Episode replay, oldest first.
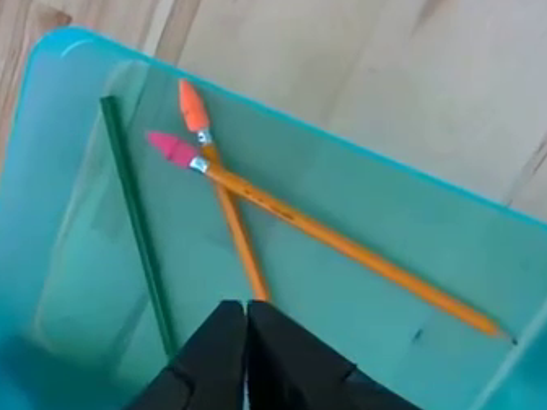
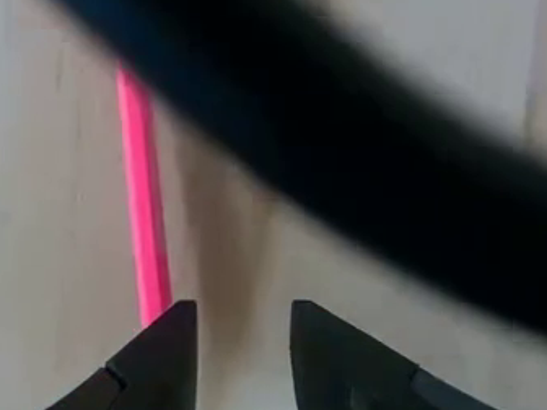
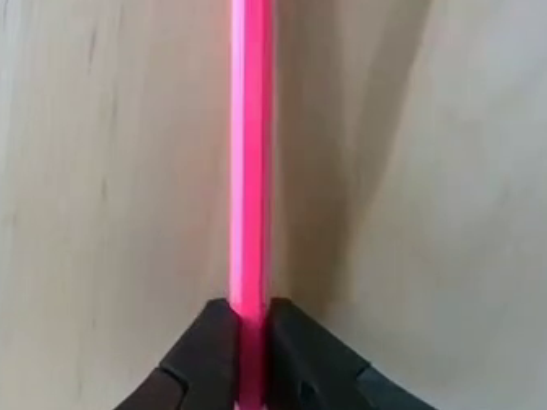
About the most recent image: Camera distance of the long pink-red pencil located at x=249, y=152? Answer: roughly 10.0 cm
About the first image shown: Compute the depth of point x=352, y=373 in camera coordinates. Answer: roughly 7.4 cm
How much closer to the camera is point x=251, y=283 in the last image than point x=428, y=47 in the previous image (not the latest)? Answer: 3.7 cm
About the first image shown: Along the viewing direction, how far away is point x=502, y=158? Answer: roughly 25.5 cm
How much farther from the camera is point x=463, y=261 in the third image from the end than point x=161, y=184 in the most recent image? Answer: 15.8 cm
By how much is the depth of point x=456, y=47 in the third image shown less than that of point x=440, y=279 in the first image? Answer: 15.6 cm
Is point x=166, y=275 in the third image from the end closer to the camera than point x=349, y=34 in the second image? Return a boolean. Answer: false
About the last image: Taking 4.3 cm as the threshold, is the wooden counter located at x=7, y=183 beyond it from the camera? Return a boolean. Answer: true
